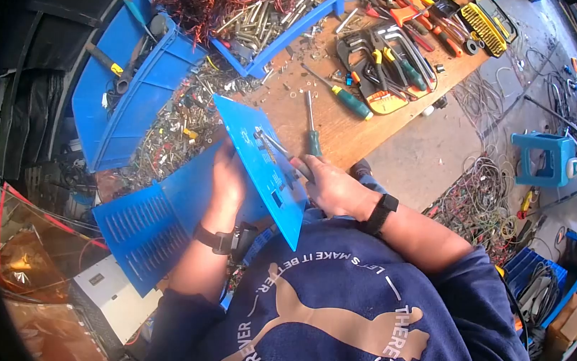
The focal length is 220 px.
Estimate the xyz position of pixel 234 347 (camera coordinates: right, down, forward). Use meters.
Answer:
(-0.057, 0.159, 0.160)

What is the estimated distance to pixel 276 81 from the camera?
1.609 feet

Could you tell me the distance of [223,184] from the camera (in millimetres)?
299

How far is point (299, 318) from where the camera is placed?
0.195 m

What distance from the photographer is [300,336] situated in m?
0.171

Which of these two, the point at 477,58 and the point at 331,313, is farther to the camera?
the point at 477,58

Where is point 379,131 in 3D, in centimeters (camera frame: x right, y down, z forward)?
(20.9, -11.4, 46.8)

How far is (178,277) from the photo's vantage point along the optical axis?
287mm

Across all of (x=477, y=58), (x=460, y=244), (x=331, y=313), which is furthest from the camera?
(x=477, y=58)

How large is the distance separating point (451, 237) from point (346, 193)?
0.534 feet

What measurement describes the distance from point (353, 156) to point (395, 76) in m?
0.218

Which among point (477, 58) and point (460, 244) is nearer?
point (460, 244)

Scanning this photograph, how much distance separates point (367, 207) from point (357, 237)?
4.8 centimetres

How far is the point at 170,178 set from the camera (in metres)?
0.565

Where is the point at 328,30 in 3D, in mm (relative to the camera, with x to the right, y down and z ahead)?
(87, -369, 441)

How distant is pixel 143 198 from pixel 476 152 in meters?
1.599

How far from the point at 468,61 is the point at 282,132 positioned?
55.2 cm

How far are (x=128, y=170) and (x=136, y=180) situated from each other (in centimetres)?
5.2

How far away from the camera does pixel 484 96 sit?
2.895 feet

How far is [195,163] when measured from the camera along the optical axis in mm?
550

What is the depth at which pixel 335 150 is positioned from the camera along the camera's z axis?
49.4 cm

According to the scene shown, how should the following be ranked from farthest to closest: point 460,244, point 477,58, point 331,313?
point 477,58 > point 460,244 > point 331,313
